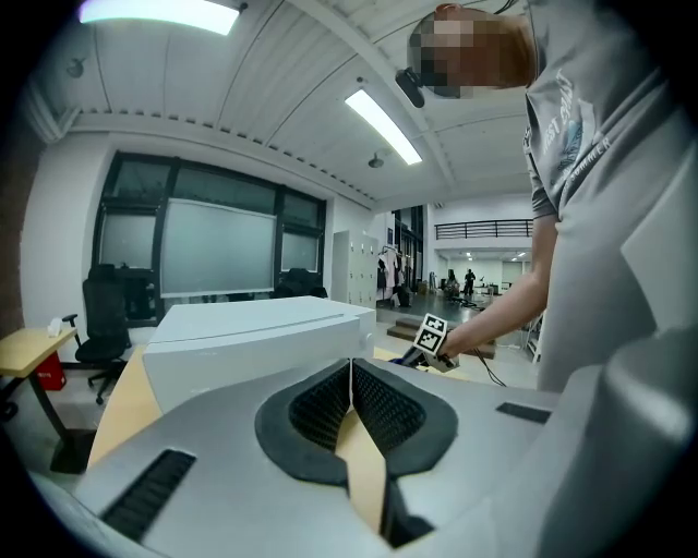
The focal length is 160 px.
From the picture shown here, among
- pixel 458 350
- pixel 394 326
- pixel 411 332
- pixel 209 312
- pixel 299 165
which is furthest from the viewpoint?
pixel 394 326

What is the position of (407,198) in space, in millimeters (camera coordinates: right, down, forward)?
(1261, -1807, 3393)

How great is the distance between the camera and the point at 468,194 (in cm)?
254.8

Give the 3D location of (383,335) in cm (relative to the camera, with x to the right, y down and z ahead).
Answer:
(64.0, 111.3, 315.2)

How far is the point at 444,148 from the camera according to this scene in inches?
71.93

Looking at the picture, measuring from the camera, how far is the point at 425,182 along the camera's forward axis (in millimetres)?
2842

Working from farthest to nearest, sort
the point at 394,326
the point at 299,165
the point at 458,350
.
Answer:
the point at 394,326
the point at 299,165
the point at 458,350

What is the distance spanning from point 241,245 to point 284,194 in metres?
1.176

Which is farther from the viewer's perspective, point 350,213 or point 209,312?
point 350,213

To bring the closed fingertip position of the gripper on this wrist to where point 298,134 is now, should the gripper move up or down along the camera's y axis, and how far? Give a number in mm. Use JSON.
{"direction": "up", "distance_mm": 2002}

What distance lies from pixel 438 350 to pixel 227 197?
10.113 ft

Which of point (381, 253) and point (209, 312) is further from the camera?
point (381, 253)

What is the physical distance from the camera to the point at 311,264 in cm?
321.5

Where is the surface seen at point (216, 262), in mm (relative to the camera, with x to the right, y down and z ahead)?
(-1946, -248, 2002)

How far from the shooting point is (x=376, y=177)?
2.840m

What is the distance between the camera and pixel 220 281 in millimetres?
2066

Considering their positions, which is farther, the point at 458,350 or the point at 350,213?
the point at 350,213

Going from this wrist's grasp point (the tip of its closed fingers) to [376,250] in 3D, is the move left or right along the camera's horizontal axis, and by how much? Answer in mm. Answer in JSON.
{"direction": "right", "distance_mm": 538}

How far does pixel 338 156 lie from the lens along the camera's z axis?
2.266 m

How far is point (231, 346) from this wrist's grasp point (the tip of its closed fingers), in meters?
0.180

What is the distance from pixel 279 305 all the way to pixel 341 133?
2.408 metres

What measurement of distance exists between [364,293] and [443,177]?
268.8cm

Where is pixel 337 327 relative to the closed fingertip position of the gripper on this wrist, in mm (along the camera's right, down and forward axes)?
(-34, 40, 200)

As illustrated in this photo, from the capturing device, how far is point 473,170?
215.0cm

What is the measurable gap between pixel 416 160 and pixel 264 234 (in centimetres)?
250.9

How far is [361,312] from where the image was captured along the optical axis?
40.4 centimetres

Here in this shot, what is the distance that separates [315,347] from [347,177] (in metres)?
3.346
